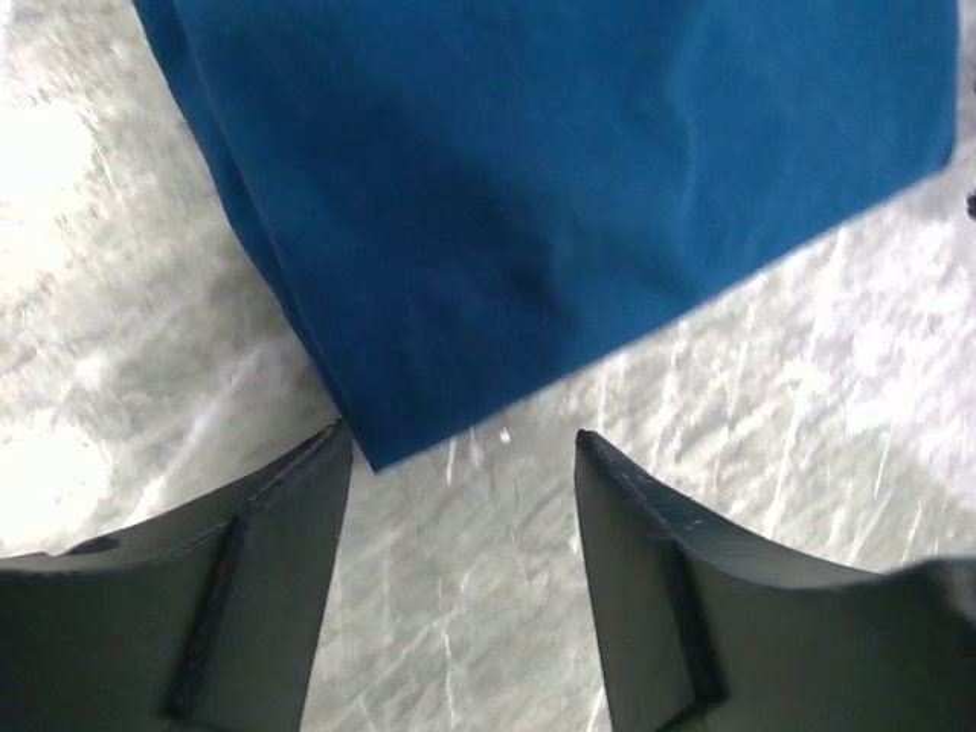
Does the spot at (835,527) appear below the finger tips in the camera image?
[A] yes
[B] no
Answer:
[A] yes
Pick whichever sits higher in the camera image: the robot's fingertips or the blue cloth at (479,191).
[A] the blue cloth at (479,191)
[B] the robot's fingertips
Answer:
[A] the blue cloth at (479,191)
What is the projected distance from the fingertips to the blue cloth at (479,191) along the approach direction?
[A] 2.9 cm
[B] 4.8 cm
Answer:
[B] 4.8 cm
